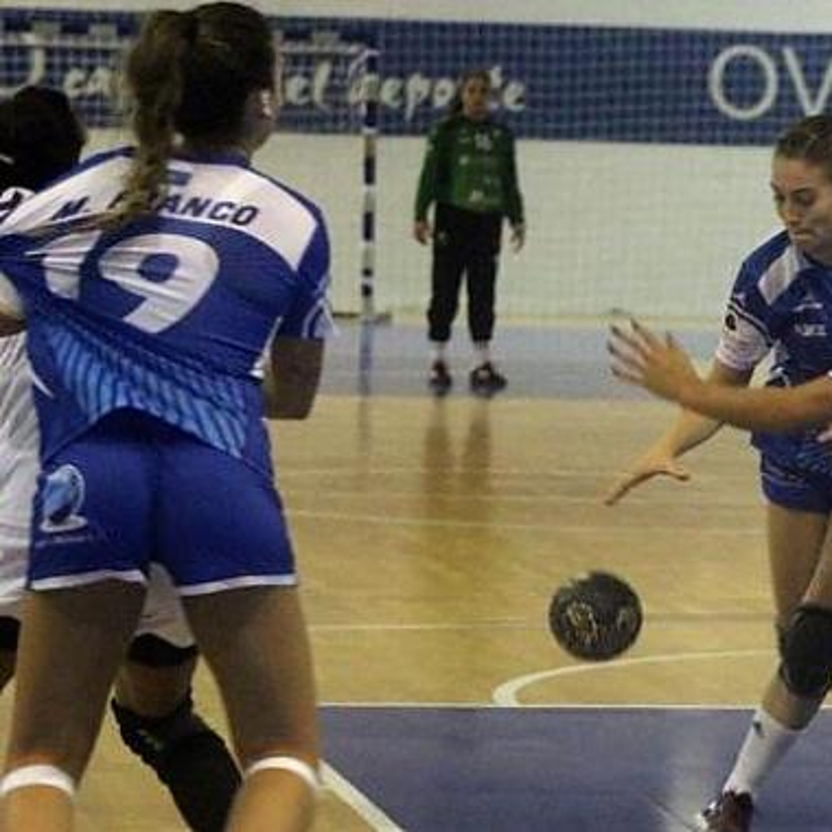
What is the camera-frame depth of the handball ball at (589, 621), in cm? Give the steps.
Edge pixels: (547, 615), (643, 615)
True span across the line of sight ≈ 22.2 cm
Apparent span = 643 − 547 = 96 px
Focal length ≈ 5620 px
Depth = focal length × true span / apparent span = 5620 × 22.2 / 96 = 1299.6 cm
